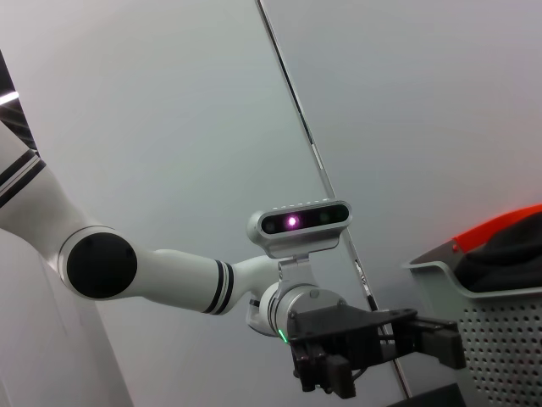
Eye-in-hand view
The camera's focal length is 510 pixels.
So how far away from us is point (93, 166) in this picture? Roughly 733mm.
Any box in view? Yes
